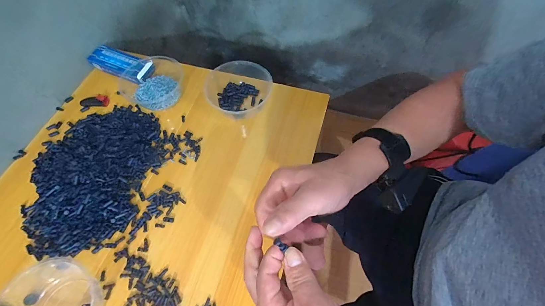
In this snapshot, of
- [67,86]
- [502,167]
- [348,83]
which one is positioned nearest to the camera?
[502,167]

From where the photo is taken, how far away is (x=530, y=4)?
68.2cm

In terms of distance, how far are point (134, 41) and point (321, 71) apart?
648 millimetres

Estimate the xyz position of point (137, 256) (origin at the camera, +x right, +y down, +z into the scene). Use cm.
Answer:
(-23.0, 17.6, 43.7)

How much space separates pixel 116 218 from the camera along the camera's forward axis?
459mm

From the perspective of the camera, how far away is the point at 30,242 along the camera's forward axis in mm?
451

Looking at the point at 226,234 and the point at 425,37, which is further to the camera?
the point at 425,37

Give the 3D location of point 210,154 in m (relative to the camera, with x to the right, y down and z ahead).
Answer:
(-0.127, 0.003, 0.525)

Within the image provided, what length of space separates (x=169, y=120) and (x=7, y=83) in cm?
29.4

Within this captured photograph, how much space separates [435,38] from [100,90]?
952mm

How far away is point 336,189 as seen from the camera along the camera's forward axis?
25.4 cm

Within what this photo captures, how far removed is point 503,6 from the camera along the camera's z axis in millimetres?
699

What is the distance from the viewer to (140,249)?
443mm

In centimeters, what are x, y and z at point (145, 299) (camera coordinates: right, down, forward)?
(-20.1, 23.3, 40.6)

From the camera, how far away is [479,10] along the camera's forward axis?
71.9cm

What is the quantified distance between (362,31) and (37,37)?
0.831 m

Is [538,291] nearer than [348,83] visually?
Yes

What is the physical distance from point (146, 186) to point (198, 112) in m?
0.193

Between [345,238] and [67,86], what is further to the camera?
[67,86]

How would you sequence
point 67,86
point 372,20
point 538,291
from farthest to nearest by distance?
point 372,20, point 67,86, point 538,291

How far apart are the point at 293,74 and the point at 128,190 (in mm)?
774

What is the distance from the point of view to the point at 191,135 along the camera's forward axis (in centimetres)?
54.4

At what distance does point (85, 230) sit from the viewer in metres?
0.446
